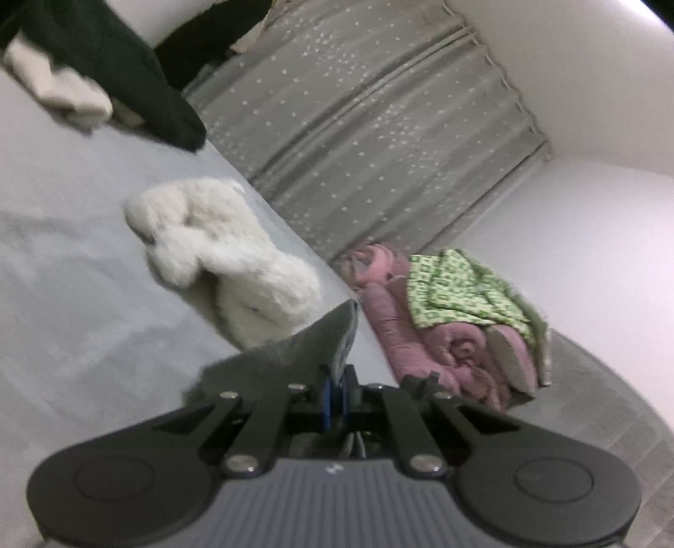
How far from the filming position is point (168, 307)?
0.272 metres

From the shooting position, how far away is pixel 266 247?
34.7cm

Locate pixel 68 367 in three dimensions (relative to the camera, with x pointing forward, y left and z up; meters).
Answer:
(0.137, 0.160, -0.041)

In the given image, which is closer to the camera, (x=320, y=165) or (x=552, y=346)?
(x=552, y=346)

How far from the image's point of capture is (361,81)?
1.738 meters

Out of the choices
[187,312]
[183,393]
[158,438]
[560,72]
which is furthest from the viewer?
[560,72]

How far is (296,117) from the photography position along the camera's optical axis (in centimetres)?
180.2

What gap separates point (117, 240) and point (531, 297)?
1.775 metres

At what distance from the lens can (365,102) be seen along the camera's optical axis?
1.798 m

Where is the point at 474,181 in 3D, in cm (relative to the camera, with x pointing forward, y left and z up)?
(213.6, -107.2, 89.5)

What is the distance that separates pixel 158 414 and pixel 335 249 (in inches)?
82.55

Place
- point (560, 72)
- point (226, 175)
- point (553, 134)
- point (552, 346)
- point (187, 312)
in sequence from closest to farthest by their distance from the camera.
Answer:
point (187, 312) → point (226, 175) → point (552, 346) → point (560, 72) → point (553, 134)

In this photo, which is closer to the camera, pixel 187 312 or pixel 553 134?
pixel 187 312

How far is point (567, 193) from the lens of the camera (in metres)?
1.730

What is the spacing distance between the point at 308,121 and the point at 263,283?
1883 millimetres

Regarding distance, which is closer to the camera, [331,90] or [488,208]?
[331,90]

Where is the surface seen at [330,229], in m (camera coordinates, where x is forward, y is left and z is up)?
(2.174, 0.027, 0.480)

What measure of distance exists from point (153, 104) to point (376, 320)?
95.3 cm

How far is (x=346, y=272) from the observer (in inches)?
79.92

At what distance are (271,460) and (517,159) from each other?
2.774m

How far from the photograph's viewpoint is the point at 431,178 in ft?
6.892

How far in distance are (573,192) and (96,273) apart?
8.307 ft

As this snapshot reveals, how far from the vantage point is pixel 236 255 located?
0.312m
